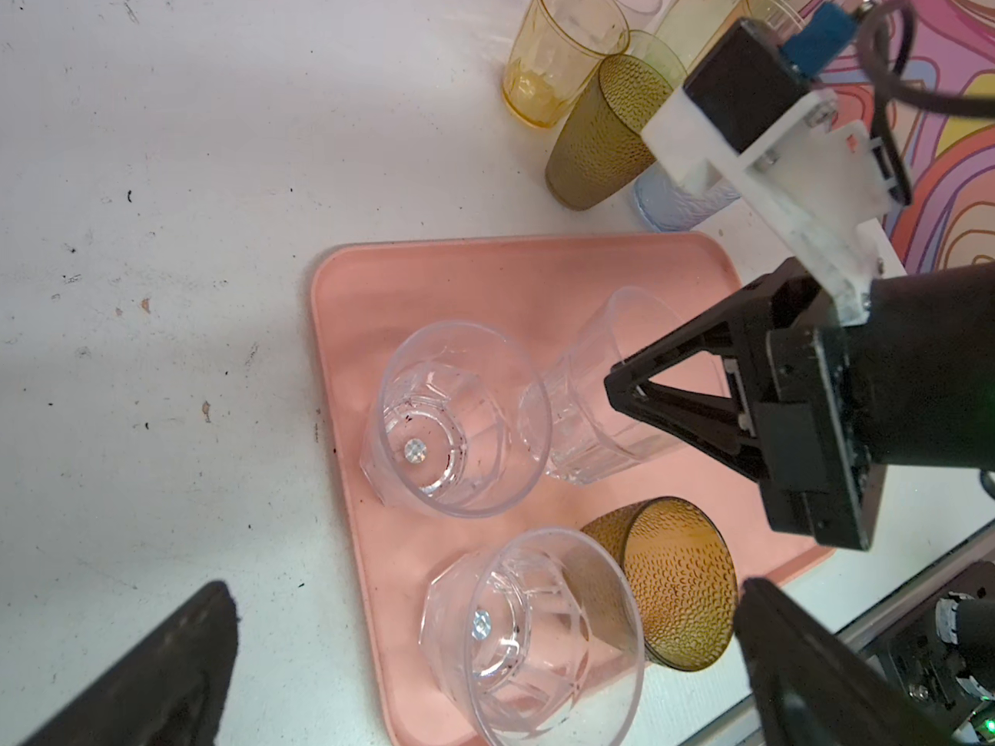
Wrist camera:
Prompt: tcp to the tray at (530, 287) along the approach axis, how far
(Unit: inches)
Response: 11.4 inches

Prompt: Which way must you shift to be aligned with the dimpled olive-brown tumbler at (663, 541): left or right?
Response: right

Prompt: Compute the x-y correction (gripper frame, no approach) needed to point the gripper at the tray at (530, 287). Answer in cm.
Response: 3.4 centimetres right, then 6.5 centimetres down

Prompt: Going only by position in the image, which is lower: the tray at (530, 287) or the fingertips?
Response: the fingertips

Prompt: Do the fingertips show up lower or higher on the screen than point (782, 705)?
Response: higher

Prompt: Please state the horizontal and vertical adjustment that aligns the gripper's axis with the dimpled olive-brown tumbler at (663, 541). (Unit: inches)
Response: 3.5 inches right, then 4.8 inches down

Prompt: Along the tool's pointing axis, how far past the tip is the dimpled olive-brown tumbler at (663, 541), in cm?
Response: 12.2 centimetres

